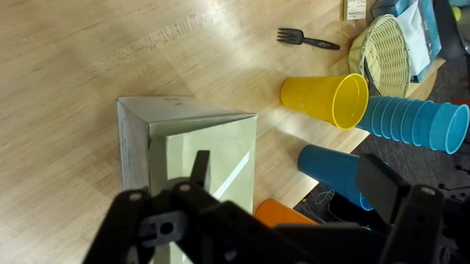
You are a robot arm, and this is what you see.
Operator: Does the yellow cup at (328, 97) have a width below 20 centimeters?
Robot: yes
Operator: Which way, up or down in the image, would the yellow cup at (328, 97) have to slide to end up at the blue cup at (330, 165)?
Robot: down
